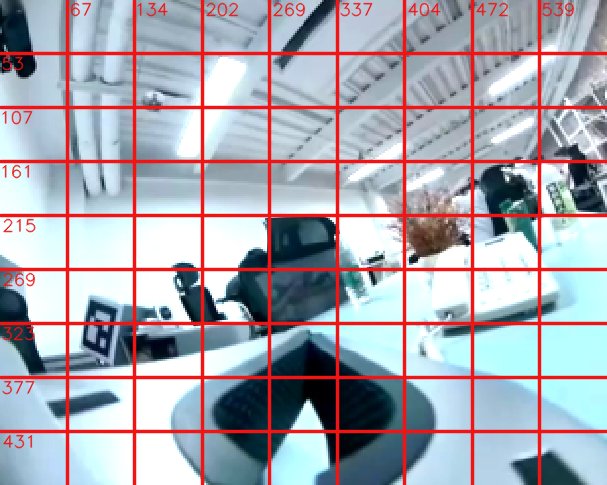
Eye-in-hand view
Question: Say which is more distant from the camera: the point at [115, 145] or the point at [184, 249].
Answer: The point at [184, 249] is farther.

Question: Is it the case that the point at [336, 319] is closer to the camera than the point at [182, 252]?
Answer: Yes

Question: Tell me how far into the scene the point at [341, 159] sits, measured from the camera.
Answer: Roughly 4.34 metres from the viewpoint.

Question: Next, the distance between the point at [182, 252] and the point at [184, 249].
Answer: 0.04 metres or so.

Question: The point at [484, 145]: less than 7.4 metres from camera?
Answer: Yes

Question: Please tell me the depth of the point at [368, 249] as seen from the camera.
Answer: Maybe 4.66 metres.

